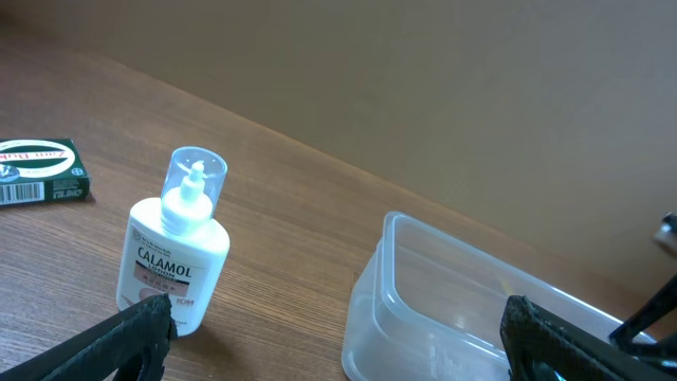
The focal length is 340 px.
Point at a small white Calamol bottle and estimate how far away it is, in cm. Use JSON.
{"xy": [177, 241], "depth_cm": 19.3}
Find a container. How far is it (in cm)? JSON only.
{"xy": [434, 289], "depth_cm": 36.7}
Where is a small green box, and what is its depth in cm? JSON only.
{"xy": [43, 174], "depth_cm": 27.6}
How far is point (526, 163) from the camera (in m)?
0.621
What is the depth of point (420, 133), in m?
0.599
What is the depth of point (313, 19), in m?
0.514
